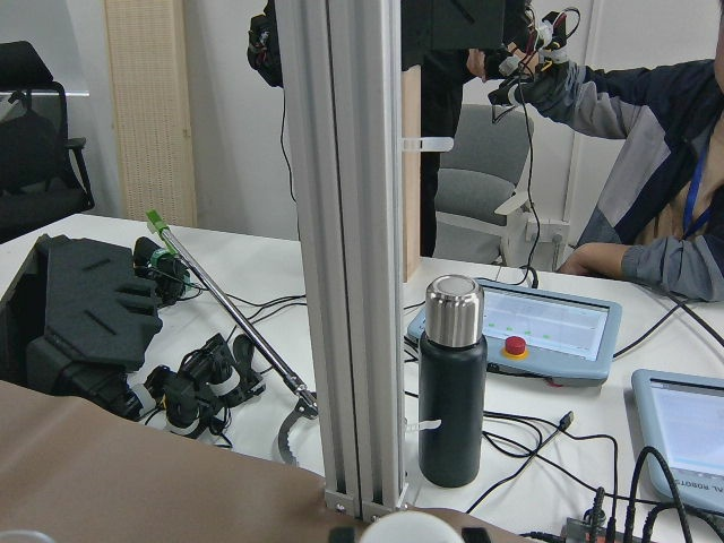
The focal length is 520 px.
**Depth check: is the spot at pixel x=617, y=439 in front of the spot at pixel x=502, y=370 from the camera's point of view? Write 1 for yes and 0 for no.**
1

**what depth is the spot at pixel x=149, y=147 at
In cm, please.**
250.5 centimetres.

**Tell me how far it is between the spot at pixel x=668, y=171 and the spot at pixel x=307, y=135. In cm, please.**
104.8 centimetres.

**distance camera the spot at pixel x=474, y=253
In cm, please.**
191.0 centimetres.

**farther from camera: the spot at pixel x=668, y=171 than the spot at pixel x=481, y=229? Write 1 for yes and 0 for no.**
0

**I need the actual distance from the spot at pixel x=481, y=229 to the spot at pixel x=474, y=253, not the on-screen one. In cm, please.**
22.4 centimetres.

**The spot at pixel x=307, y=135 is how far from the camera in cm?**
30.9 centimetres.

